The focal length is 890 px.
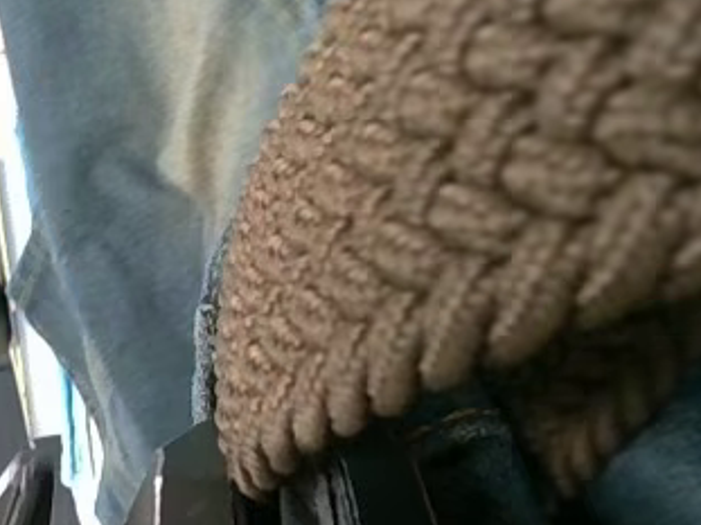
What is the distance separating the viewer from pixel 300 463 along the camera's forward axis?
7.3 centimetres

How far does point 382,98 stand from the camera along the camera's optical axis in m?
0.066

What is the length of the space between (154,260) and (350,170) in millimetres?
182

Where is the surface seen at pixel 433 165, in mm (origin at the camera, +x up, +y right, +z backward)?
(6, 5, -63)

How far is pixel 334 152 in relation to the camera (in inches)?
2.79

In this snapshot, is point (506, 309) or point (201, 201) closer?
point (506, 309)

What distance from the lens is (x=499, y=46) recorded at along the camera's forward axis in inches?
2.49

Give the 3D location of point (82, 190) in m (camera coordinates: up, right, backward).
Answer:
(0.021, -0.076, -0.246)

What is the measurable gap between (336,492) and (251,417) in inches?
0.41

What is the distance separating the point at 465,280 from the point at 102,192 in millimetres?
200

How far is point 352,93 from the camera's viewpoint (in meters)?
0.069

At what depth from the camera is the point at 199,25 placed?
0.667ft

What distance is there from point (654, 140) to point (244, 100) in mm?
138

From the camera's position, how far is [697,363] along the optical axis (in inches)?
3.21

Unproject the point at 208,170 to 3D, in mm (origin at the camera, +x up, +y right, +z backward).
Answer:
(22, -35, -216)

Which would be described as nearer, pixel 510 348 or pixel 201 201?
pixel 510 348

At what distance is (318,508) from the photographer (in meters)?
0.070

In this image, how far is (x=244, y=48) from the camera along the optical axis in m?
0.188

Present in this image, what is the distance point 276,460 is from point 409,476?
1.1cm

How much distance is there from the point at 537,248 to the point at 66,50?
209mm

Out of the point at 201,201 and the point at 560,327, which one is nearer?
the point at 560,327
